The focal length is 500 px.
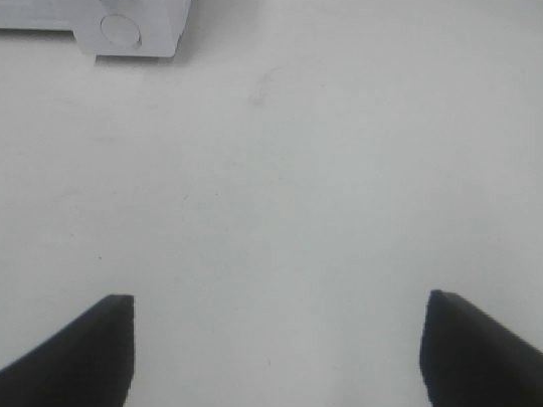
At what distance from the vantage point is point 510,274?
376 mm

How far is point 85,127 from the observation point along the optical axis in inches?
18.33

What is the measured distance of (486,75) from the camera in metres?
0.497

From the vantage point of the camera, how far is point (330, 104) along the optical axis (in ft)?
1.562

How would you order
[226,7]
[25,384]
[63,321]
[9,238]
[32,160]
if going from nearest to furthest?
[25,384] → [63,321] → [9,238] → [32,160] → [226,7]

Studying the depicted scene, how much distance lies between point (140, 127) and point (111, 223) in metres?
0.104

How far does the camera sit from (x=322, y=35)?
1.744ft

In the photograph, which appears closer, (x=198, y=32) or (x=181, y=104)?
(x=181, y=104)

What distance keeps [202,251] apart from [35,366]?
308 mm

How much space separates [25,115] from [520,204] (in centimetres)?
44.6

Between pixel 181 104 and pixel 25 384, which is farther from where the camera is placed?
pixel 181 104

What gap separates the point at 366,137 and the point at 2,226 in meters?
0.315

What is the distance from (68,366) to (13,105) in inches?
18.29

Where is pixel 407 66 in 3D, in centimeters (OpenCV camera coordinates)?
(13.7, -13.8, 50.4)

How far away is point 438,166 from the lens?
1.425ft

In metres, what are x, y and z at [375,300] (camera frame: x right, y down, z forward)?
(0.076, 0.071, 0.366)

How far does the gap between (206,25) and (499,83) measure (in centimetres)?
30.6

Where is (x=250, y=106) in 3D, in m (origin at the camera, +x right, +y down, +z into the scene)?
(-0.020, -0.093, 0.476)

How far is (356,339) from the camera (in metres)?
0.351

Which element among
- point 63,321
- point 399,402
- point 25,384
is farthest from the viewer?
point 63,321

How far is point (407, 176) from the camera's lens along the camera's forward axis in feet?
1.405

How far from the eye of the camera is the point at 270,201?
0.416m

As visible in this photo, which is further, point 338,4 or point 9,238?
point 338,4
